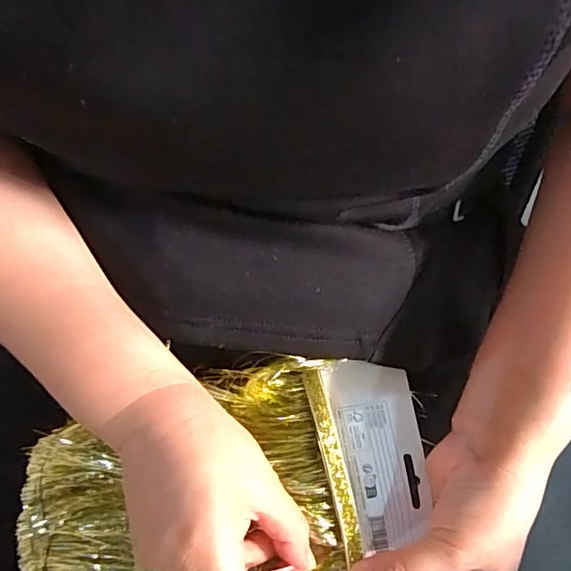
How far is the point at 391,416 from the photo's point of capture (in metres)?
0.311

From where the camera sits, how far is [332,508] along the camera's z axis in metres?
0.266

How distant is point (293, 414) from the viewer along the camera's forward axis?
11.60 inches

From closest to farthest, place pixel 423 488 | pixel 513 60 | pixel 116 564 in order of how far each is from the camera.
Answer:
pixel 513 60
pixel 116 564
pixel 423 488

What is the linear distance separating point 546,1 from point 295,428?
0.703 ft

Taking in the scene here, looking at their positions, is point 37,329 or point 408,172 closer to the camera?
point 408,172

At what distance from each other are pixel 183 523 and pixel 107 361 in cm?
8.7

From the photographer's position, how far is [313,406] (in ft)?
0.966

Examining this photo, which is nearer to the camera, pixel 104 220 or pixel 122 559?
pixel 122 559

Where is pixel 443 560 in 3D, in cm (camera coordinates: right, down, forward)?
(7.7, 13.5, 22.9)

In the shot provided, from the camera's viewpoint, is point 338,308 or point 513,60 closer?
point 513,60

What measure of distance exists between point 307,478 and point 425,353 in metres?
0.113

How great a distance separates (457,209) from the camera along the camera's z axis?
1.141ft

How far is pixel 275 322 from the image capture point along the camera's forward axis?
301 millimetres

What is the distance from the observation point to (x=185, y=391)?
0.815 feet

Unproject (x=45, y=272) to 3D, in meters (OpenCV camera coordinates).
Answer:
(-0.116, -0.002, 0.273)

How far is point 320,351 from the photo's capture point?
12.06 inches

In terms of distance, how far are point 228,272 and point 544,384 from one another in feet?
0.580

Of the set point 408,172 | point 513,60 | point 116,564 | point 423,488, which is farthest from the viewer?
point 423,488

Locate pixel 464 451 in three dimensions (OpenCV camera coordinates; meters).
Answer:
(0.096, 0.090, 0.263)

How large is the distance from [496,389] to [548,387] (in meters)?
0.028

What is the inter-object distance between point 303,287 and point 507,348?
0.118 metres

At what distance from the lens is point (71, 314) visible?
0.859ft
